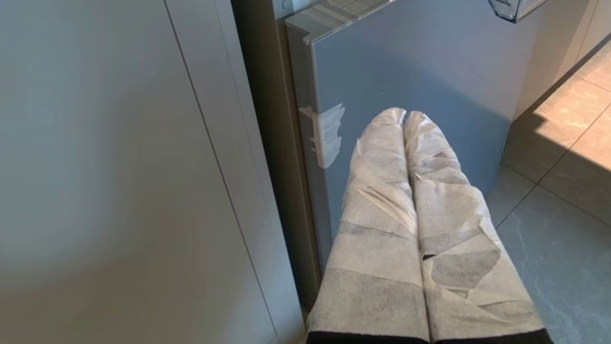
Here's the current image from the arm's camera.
Which of these is closer to the viewer: the spot at x=123, y=147 or the spot at x=483, y=7? spot at x=123, y=147
how far the spot at x=123, y=147 from the spot at x=225, y=90
In centimetres, please. Number only. 12.5
Could you estimate how much farther the spot at x=567, y=154 is from the camera than the spot at x=181, y=254, in centimetres? Number only. 71.1
Quick one: depth of the spot at x=502, y=186, in centimetres? Number only. 129.4
Work out how far the spot at x=225, y=90 is from the camera's viewpoint. In centimetres, please. Number only. 54.3
Quick one: depth of the spot at x=573, y=327, in centimetres? Number only. 101.2
